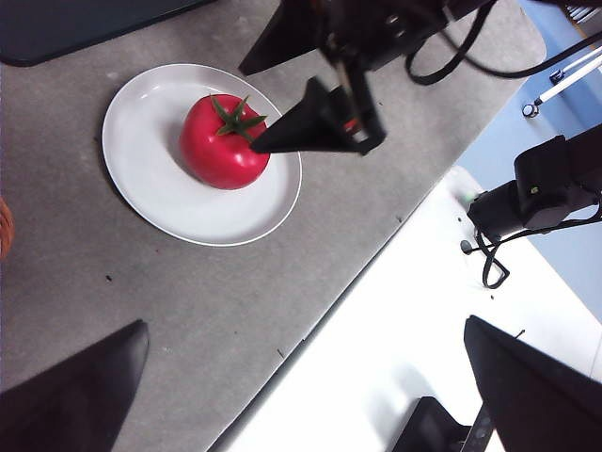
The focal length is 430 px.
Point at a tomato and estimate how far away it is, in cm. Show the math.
Position in the image: (221, 144)
Edge pixels: (224, 94), (224, 188)
Span in pixels = 188 - 94 = 94 px
Actual span ≈ 8.3 cm
Distance from the camera = focal length · actual span / span in pixels = 430 · 8.3 / 94 = 38.0 cm
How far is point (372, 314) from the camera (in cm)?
45.0
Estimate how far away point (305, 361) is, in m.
0.398
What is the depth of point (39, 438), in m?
0.079
